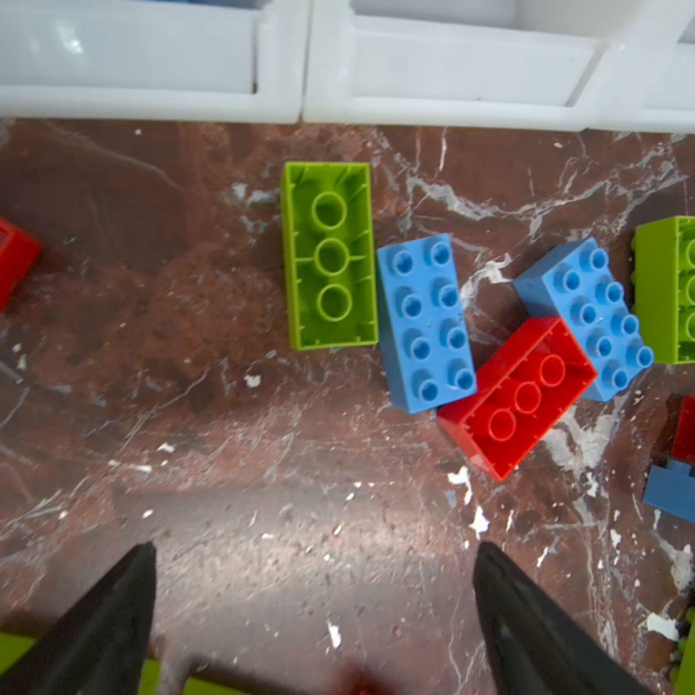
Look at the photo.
Starting above the red cube lego located at (537, 375), does the gripper need to move right in the image to reach the green lego located at (325, 191)? no
If someone pokes the left side of the red cube lego located at (537, 375) from the camera's perspective, does it slide closer or farther with respect to the green lego located at (325, 191)? farther
